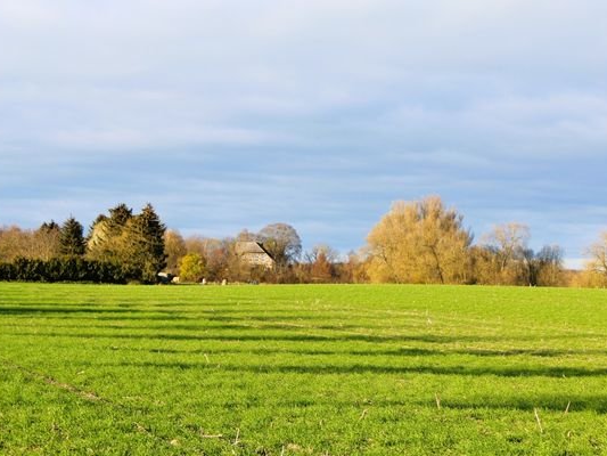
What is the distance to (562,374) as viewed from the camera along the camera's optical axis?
527 inches

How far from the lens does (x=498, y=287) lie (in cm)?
5572

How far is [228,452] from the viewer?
6.89m

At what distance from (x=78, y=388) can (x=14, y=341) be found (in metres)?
7.13

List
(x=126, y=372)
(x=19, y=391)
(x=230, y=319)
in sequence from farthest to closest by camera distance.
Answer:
(x=230, y=319)
(x=126, y=372)
(x=19, y=391)

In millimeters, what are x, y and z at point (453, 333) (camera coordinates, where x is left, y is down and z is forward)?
(-5032, 3531, 21871)

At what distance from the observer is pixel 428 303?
37.1 meters

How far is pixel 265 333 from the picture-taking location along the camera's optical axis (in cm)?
2004

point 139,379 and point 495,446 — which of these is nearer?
point 495,446

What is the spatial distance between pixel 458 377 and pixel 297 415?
474cm

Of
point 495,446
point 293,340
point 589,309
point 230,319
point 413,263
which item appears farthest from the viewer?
point 413,263

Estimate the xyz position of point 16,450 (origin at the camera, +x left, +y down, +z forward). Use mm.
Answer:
(3053, 2369, 6853)

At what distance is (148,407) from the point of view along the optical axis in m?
9.00

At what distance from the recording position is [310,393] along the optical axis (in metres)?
10.3

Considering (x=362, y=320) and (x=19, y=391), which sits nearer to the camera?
(x=19, y=391)

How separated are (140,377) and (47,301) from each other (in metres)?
24.6

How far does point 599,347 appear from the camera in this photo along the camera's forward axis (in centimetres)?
1891

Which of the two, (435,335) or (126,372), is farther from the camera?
(435,335)

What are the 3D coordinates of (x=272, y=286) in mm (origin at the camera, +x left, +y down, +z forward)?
(2758, 5261, 58174)

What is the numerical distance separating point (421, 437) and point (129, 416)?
374cm

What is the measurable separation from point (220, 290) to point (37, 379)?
4161 cm

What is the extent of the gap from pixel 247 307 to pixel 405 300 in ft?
37.7

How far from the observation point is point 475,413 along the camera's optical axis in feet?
30.1
